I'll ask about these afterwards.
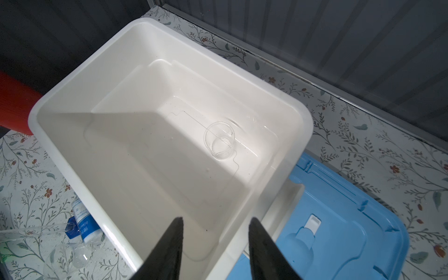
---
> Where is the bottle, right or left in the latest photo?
Left
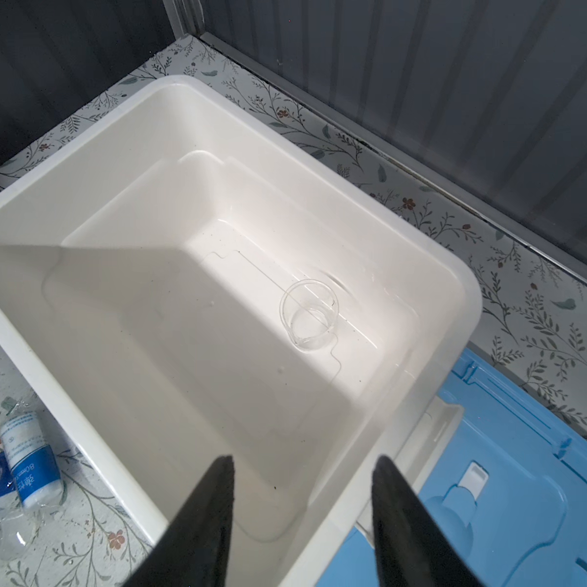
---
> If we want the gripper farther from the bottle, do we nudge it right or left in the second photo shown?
Right
